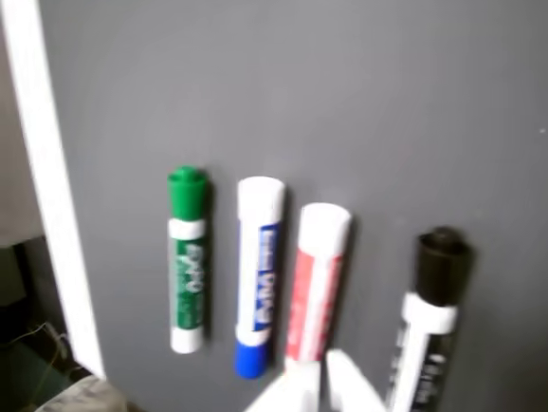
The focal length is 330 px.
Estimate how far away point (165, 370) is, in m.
0.263
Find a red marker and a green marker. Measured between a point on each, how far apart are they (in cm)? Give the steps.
Red marker: at (325, 221), depth ≈ 13.4 cm
Green marker: at (186, 181), depth ≈ 17.4 cm
Difference in the image plane ≈ 7.3 cm
Depth difference = 17.4 − 13.4 = 4.0 cm
Total distance = √(difference in the image plane² + depth difference²) = √(7.3² + 4.0²) = 8.3 cm
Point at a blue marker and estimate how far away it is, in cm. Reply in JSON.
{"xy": [260, 193], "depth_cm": 14.8}
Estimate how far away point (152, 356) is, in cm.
26.7
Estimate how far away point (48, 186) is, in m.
0.276
